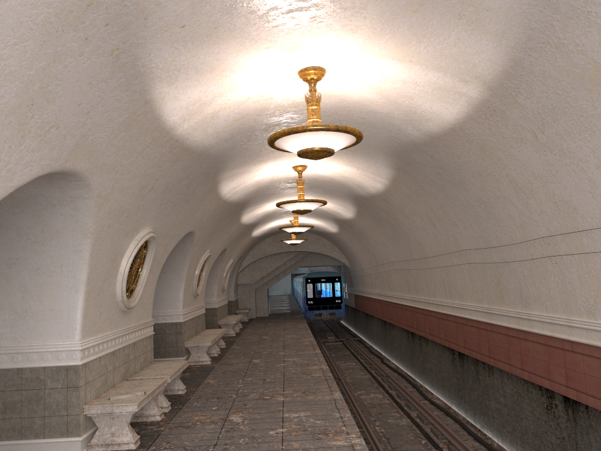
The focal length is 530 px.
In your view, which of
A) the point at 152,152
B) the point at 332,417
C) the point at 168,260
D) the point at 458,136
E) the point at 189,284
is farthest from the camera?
the point at 189,284

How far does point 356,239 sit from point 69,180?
46.8 ft

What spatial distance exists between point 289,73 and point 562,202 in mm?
3171

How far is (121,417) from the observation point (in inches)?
238

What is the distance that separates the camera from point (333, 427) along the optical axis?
6473 mm

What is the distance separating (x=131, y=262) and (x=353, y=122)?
360 centimetres

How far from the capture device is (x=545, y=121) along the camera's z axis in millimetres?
4922

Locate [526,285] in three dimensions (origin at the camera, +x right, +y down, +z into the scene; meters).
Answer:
(3.01, 0.79, 7.12)

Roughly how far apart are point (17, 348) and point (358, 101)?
16.0ft

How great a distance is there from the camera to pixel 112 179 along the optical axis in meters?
5.55

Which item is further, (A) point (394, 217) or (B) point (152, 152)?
(A) point (394, 217)

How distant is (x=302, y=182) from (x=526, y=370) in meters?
5.25

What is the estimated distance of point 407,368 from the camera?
15.1 metres

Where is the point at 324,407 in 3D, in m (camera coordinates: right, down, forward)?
(0.34, 2.56, 7.51)

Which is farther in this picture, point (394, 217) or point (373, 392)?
point (373, 392)

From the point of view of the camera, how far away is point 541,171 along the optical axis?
5.59 meters

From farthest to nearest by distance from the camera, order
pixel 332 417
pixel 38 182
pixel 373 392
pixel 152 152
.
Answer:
1. pixel 373 392
2. pixel 332 417
3. pixel 152 152
4. pixel 38 182

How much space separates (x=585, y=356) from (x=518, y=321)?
5.33ft

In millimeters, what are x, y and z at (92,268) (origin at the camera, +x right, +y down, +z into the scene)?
(-2390, 499, 6142)

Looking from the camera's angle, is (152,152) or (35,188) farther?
(152,152)

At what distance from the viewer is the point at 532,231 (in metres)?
6.51

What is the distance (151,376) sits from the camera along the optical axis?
25.4 ft

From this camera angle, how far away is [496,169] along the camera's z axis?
6.40 metres
